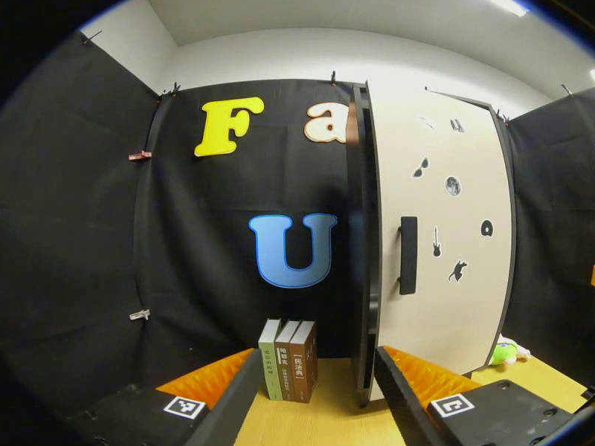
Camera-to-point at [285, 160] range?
912 mm
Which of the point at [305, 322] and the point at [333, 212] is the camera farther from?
the point at [333, 212]
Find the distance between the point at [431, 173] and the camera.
390 mm
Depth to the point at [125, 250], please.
728 mm
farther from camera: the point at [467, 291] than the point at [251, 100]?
no
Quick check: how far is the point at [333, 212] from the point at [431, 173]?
526 mm
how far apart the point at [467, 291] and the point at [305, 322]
475 mm
